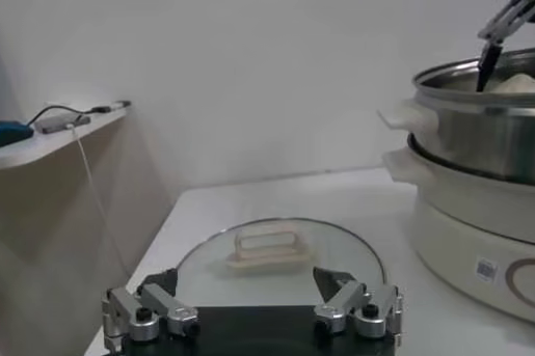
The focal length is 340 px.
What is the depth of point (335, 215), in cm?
57.4
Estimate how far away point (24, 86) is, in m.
0.779
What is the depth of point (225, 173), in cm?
78.2
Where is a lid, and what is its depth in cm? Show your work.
Pixel: (247, 268)
Edge pixels: (181, 263), (380, 260)
Size in the image = sqrt((380 - 181)^2 + (263 - 260)^2) = 199 px
True size: about 28.0 cm
Depth = focal length * true size / size in the image = 340 * 28.0 / 199 = 47.8 cm
